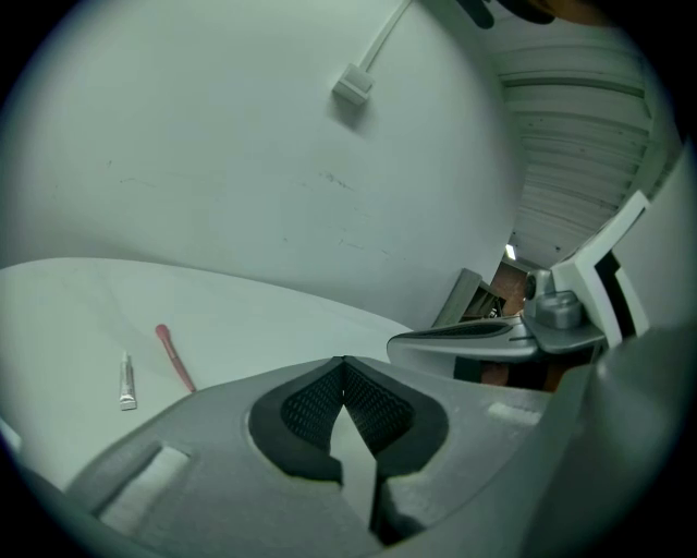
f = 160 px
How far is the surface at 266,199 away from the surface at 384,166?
~0.357 m.
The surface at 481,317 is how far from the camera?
~1.203 m.
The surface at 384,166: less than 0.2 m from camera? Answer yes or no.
No.
